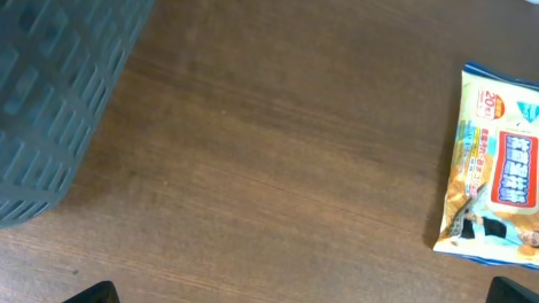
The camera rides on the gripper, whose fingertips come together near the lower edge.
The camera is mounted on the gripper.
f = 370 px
Query: For the TCP to reach the dark basket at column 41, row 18, what translation is needed in the TCP frame?
A) right: 132 millimeters / down: 58 millimeters / forward: 129 millimeters
B) left: 132 millimeters / up: 58 millimeters / forward: 129 millimeters
C) left: 132 millimeters / down: 58 millimeters / forward: 129 millimeters
D) right: 132 millimeters / up: 58 millimeters / forward: 129 millimeters
Result: B
Query: How far must the fingertips go to be at the packet at column 497, row 232?
A) 89 millimeters
B) 176 millimeters
C) 693 millimeters
D) 350 millimeters
Result: D
